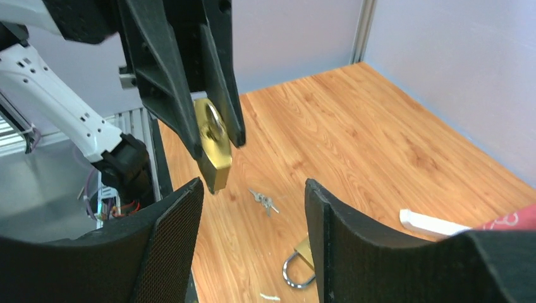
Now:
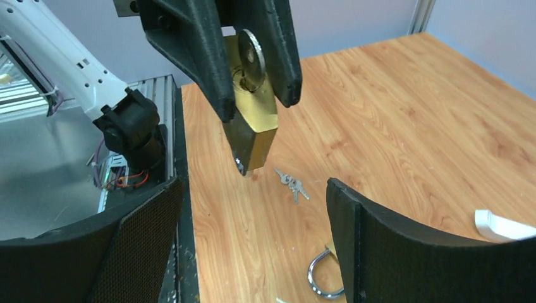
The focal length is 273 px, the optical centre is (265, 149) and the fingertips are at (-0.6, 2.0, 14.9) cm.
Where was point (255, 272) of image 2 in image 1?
[241, 276]
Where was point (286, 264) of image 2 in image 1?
[265, 266]
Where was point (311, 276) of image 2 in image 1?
[286, 273]
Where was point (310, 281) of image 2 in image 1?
[285, 278]
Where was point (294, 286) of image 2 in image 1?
[273, 283]
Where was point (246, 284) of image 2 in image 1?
[235, 286]
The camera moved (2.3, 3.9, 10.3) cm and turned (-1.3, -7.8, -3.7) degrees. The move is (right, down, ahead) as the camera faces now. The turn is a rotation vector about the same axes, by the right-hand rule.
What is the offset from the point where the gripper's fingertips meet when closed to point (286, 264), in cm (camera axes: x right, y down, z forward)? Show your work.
In image 1: (265, 266)
Lens distortion: small
With the camera's turn undone = (265, 266) rotated by (1.3, 7.8, 3.7) degrees = (295, 261)
Parallax in x = 295 - 286 = 9 px, too small to triangulate
Estimated depth ~ 37.7 cm
Right of the camera = (x - centre x) * depth / focal length = (286 - 265) * 37.7 / 273 = 2.9 cm
Down from the camera = (y - centre y) * depth / focal length = (264 - 149) * 37.7 / 273 = 15.9 cm
Offset = (right, down, depth) - fingertips = (2.9, 15.9, 37.7) - (-0.6, 2.0, 14.9) = (3.5, 13.9, 22.8) cm
Would the fingertips close on that exact spot? no
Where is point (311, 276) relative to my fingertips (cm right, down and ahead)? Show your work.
In image 1: (286, 273)
Lens distortion: small
With the camera's turn undone = (286, 273) rotated by (1.3, 7.8, 3.7) degrees = (316, 270)
Parallax in y = 270 - 276 = -6 px, too small to triangulate
Estimated depth ~ 35.4 cm
Right of the camera ~ 6.1 cm
Down from the camera ~ 16.6 cm
Offset = (right, down, depth) - fingertips = (6.1, 16.6, 35.4) - (-0.6, 2.0, 14.9) = (6.7, 14.6, 20.5) cm
Would the fingertips close on that exact spot? no
